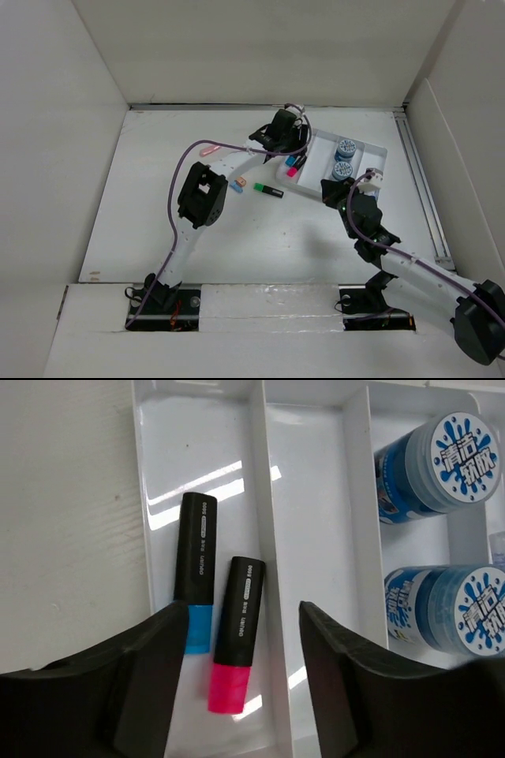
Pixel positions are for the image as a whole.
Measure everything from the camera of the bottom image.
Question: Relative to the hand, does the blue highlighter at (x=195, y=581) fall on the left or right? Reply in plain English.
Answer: The lateral correction needed for the blue highlighter at (x=195, y=581) is to the left.

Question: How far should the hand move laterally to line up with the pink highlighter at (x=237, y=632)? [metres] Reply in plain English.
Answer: In the left-right direction, the pink highlighter at (x=237, y=632) is displaced from the claw by 0.006m left.

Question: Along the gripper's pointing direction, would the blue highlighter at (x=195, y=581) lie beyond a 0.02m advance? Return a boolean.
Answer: true

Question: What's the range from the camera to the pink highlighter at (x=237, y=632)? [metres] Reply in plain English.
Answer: The pink highlighter at (x=237, y=632) is at a depth of 0.202m.

